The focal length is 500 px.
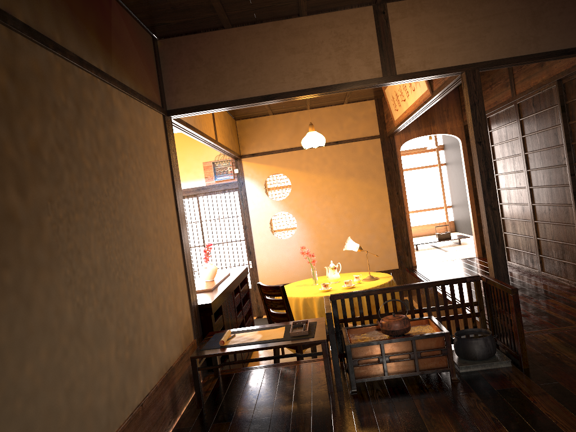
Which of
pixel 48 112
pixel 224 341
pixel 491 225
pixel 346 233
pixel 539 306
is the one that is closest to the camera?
pixel 48 112

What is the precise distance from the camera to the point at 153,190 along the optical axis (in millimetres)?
3256

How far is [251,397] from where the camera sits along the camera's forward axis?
3246 millimetres

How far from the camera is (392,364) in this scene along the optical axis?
3.09m

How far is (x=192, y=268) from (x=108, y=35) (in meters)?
1.81

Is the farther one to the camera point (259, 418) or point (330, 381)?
point (330, 381)

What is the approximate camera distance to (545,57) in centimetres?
365

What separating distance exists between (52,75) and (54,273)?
0.84m

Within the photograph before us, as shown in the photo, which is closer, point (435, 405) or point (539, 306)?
point (435, 405)

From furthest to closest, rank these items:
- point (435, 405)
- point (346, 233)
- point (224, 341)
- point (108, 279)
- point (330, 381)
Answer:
1. point (346, 233)
2. point (224, 341)
3. point (330, 381)
4. point (435, 405)
5. point (108, 279)

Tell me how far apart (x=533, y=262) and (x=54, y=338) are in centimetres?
542

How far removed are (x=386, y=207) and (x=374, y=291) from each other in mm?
4032

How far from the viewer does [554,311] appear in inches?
165

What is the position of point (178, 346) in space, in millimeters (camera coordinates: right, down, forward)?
(-726, 963, 3307)

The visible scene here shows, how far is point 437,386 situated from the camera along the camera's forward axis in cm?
299

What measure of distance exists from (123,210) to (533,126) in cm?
445

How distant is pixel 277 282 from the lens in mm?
7665

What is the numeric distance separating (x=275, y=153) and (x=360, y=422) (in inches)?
211

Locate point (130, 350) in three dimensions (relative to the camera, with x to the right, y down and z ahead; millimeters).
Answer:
(-795, 754, 2522)

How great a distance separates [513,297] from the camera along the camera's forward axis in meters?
3.08

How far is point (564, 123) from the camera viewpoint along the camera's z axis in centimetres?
466

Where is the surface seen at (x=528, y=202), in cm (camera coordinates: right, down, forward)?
(272, 1, 565)

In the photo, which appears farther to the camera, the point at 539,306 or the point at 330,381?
the point at 539,306
